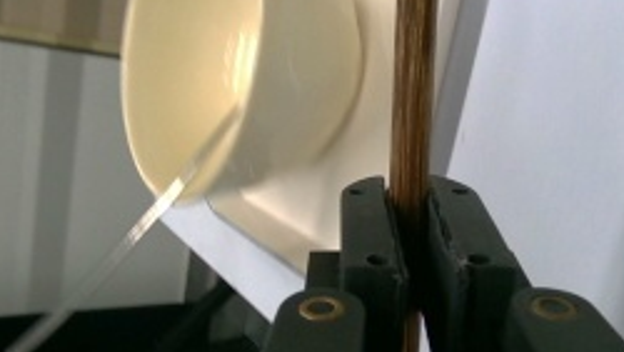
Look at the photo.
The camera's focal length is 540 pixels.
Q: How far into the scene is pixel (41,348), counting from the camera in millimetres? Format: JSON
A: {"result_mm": 1178}
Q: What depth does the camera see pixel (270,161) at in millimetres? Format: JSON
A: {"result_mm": 196}
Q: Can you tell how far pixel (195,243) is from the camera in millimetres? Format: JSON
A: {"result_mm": 354}
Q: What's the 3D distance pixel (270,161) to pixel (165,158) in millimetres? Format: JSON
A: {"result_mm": 69}
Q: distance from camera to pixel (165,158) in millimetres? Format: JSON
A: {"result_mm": 245}
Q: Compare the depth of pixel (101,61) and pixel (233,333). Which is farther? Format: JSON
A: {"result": "pixel (233,333)"}
